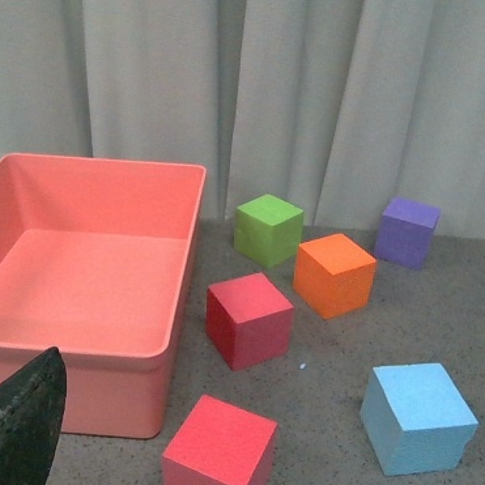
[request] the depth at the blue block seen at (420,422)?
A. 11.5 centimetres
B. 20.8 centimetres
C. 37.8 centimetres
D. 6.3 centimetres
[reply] C
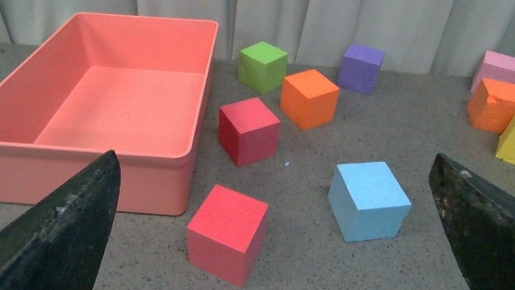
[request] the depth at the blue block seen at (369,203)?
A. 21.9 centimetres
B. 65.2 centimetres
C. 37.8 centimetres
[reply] C
